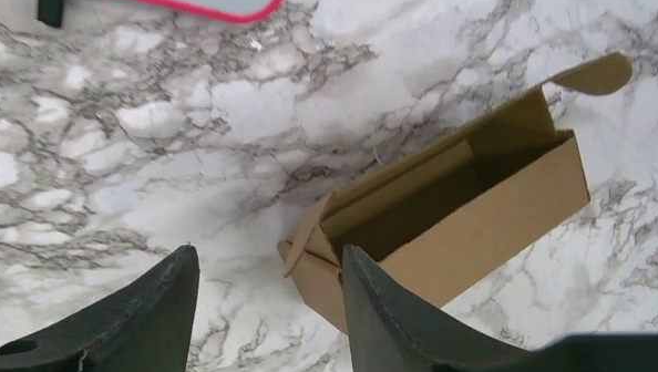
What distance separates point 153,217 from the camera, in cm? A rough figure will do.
29 cm
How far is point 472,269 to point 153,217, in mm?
194 mm
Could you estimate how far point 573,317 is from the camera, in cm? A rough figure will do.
46 cm
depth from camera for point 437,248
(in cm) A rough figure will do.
27 cm
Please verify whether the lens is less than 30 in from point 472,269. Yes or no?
Yes
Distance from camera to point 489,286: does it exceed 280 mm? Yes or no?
Yes
